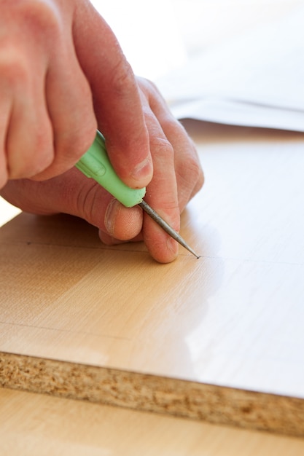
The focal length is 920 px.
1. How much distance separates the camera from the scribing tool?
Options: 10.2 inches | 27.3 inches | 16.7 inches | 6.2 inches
16.7 inches
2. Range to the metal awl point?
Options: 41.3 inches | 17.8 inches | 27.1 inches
17.8 inches
